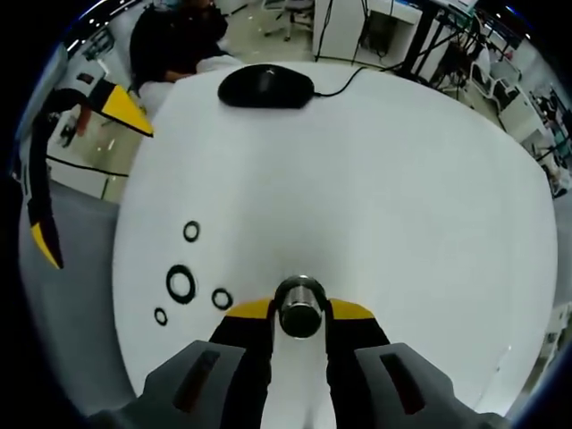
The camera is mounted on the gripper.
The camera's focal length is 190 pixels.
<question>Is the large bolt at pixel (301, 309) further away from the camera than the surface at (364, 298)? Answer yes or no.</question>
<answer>No.</answer>
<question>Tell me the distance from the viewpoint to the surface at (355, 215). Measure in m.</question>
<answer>It's about 0.152 metres away.</answer>
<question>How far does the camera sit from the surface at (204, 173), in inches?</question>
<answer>About 6.6 inches from the camera.</answer>
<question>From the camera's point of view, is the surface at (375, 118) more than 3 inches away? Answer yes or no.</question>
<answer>Yes.</answer>
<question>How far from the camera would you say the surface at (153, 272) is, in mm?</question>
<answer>The surface at (153, 272) sits about 146 millimetres away.</answer>
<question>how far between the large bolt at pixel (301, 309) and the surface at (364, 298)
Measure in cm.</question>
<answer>It comes to 8.4 centimetres.</answer>
